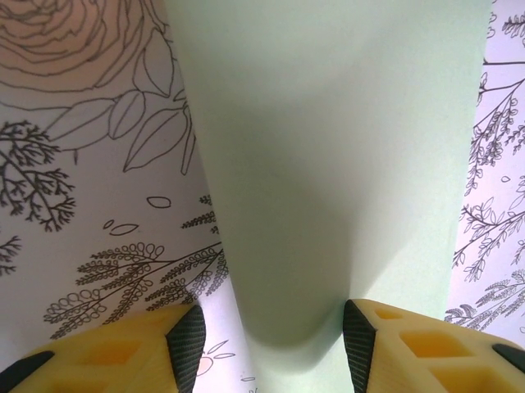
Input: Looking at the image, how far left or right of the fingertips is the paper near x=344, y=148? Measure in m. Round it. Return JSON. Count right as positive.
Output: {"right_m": 0.02}
